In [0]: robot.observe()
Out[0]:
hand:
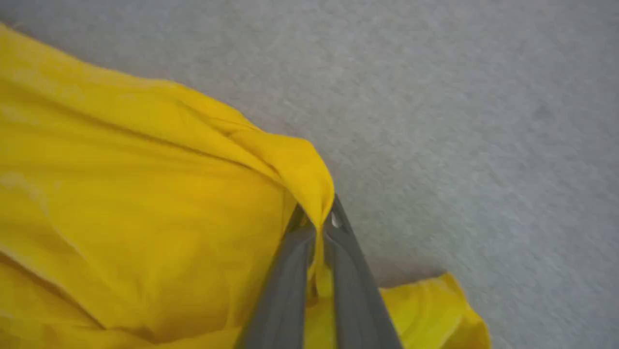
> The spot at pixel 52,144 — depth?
10.2 cm.
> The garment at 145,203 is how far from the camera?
10.6 cm.
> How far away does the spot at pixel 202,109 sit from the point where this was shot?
10.4 cm.
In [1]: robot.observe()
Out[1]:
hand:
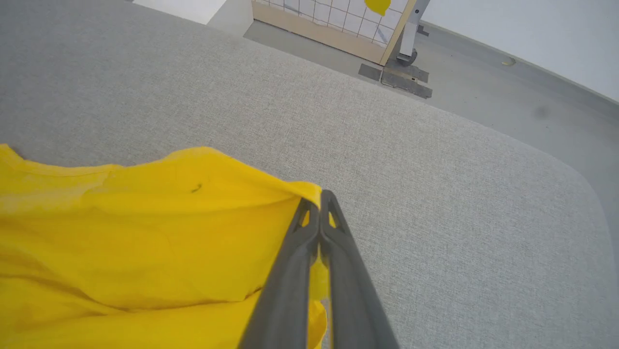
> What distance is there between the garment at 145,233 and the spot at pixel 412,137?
28.1 cm.
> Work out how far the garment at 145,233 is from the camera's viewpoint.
17.4 cm.
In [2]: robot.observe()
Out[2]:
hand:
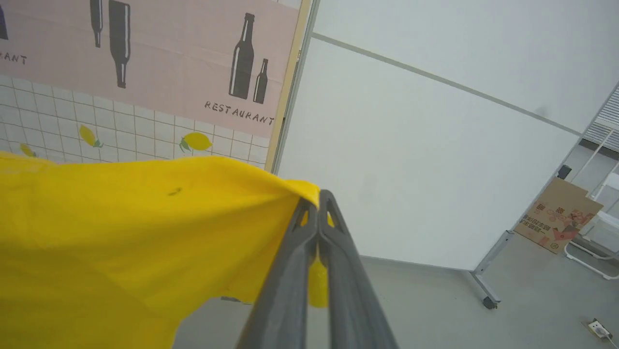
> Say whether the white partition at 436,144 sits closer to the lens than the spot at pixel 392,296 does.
Yes.
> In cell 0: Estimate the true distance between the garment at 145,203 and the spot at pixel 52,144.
5.1 cm.
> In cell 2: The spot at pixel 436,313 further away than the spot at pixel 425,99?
Yes.
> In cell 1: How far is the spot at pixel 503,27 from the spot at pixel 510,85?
22.5 cm.
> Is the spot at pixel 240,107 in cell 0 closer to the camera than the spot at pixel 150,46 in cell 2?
Yes.
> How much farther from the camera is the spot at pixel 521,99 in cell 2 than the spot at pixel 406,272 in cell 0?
69.8 cm.
